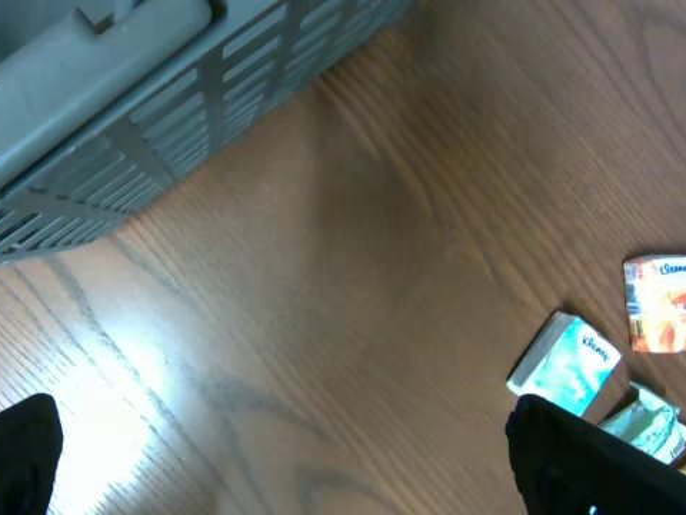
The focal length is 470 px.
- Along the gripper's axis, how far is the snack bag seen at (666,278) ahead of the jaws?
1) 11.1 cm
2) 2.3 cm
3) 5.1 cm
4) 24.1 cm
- 4) 24.1 cm
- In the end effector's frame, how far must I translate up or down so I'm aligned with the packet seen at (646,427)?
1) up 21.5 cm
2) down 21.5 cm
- 2) down 21.5 cm
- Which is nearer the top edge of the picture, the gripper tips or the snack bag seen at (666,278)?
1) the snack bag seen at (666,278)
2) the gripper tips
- 1) the snack bag seen at (666,278)
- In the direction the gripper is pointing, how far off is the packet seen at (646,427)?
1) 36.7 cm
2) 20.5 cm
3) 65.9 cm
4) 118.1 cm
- 2) 20.5 cm
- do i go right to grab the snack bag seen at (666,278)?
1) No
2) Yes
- 2) Yes
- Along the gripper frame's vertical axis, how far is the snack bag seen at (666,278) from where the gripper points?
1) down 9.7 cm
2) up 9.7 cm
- 1) down 9.7 cm
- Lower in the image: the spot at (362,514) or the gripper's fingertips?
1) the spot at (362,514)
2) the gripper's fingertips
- 1) the spot at (362,514)
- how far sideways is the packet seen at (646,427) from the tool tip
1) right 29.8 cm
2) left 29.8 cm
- 1) right 29.8 cm
